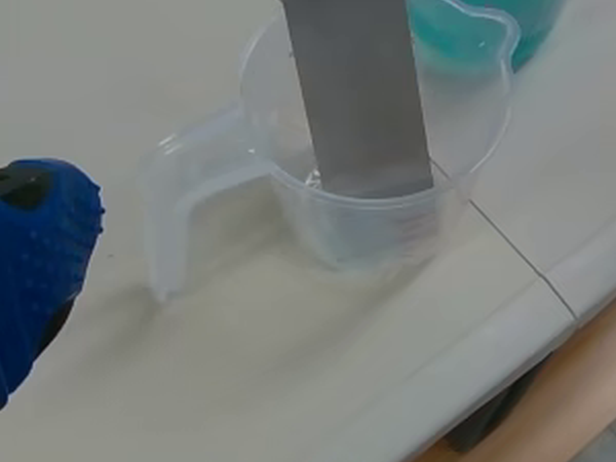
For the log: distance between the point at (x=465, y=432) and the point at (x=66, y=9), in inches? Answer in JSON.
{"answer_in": 12.7}
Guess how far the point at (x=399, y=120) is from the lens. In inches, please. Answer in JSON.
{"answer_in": 12.0}
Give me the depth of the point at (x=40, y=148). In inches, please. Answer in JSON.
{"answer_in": 14.2}
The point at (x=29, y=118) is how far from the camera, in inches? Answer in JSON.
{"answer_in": 14.5}
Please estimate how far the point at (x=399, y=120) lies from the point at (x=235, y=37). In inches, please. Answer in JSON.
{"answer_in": 4.8}
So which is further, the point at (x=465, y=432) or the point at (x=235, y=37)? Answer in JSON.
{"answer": "point at (x=465, y=432)"}
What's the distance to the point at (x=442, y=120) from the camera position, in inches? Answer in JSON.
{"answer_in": 14.4}
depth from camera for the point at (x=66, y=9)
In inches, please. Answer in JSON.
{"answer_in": 15.7}
